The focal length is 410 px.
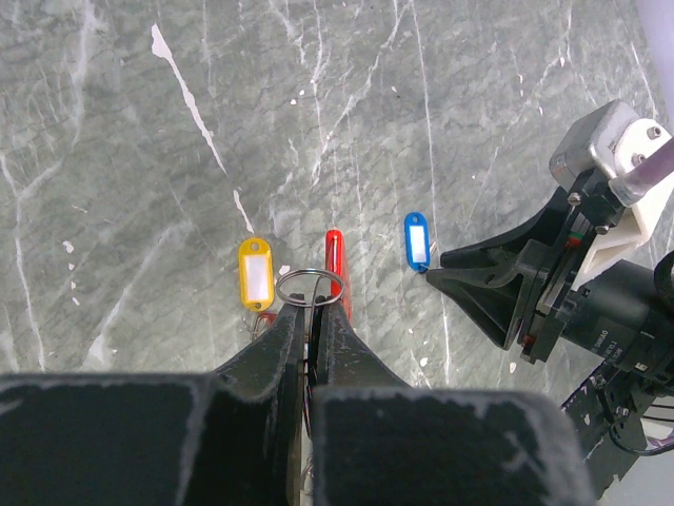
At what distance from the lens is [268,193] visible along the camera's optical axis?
0.28 meters

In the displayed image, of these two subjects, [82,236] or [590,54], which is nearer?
[82,236]

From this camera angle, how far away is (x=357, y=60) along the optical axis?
0.33 m

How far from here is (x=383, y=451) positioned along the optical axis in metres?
0.03

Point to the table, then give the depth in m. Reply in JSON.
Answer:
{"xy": [126, 158], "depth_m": 0.245}

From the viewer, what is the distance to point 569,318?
0.23 meters

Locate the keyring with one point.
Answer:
(313,283)

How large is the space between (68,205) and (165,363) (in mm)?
107

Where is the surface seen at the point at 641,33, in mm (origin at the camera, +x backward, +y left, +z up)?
(-534, -399, 290)

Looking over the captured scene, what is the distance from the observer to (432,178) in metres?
0.35

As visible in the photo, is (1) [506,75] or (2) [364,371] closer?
(2) [364,371]

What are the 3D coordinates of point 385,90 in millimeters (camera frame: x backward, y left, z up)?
(-337, -41, 135)

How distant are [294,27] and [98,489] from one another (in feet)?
1.08

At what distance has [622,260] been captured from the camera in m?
0.23

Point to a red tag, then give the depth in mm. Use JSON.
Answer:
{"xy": [335, 258], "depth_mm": 165}

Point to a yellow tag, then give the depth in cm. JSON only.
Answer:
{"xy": [256, 274], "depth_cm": 27.4}

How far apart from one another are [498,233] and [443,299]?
92mm

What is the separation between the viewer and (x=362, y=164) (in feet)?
1.06

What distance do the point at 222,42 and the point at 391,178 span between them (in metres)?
0.16

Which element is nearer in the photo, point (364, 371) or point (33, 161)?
point (364, 371)

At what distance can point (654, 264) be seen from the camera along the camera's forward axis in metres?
0.52
